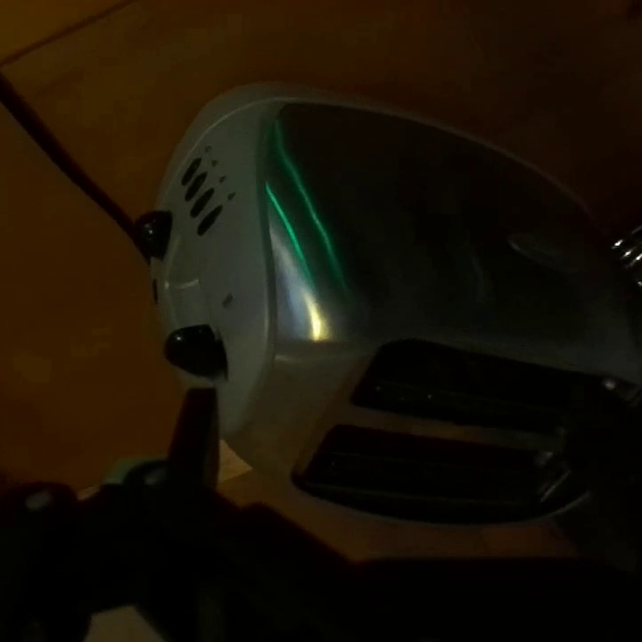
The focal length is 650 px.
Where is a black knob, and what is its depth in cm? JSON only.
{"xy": [154, 233], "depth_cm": 32.2}
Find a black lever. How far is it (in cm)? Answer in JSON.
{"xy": [193, 349], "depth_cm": 26.3}
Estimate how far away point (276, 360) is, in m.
0.247
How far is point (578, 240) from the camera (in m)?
0.322
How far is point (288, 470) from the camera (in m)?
0.285
